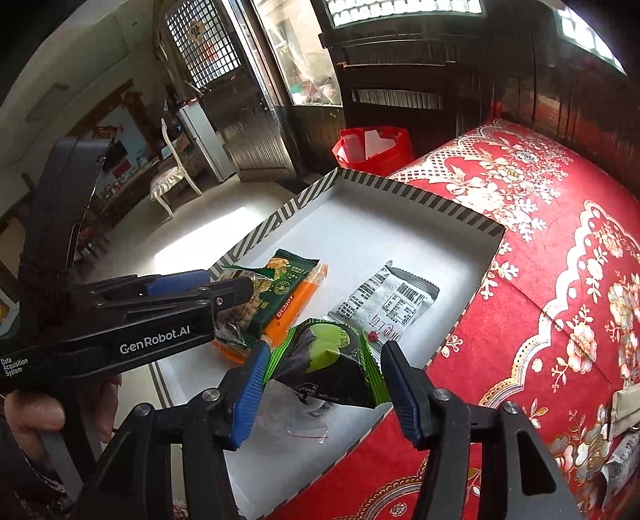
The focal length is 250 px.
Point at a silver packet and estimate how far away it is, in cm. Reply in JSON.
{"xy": [388, 304], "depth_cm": 18.7}
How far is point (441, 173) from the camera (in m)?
0.305
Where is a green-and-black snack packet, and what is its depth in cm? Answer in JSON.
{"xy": [332, 364], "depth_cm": 11.3}
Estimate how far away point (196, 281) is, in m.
0.178
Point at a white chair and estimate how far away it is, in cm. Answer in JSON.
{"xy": [172, 176], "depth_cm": 209.9}
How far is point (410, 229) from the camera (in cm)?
25.3
